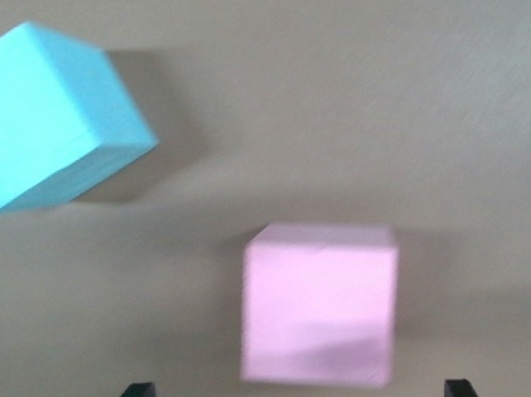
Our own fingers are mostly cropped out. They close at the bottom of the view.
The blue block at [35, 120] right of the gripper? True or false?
False
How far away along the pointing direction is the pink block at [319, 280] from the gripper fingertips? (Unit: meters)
0.043
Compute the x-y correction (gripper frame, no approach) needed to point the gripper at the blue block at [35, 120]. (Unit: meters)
left by 0.112 / up by 0.092
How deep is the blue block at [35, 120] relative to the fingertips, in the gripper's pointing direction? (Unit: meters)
0.049
